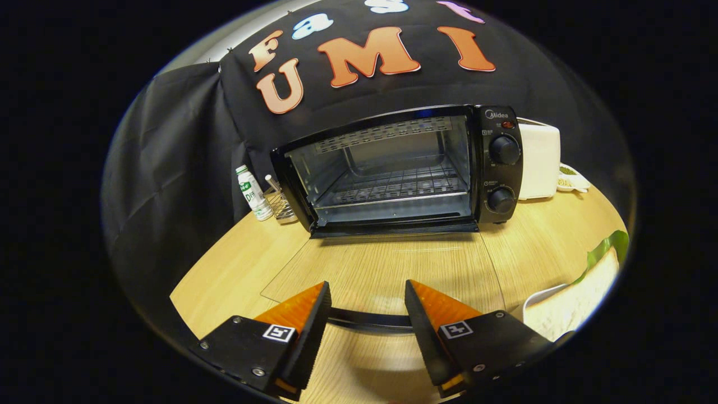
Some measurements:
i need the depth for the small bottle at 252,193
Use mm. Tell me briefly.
That's 425 millimetres.
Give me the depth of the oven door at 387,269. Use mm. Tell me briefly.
Depth: 227 millimetres.
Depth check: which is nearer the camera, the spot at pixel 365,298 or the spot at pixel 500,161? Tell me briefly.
Closer: the spot at pixel 500,161
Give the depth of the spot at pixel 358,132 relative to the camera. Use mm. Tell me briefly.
That's 186 millimetres.
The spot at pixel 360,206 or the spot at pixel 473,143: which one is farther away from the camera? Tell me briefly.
The spot at pixel 360,206 sits farther back.
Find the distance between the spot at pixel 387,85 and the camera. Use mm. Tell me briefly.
497 millimetres.
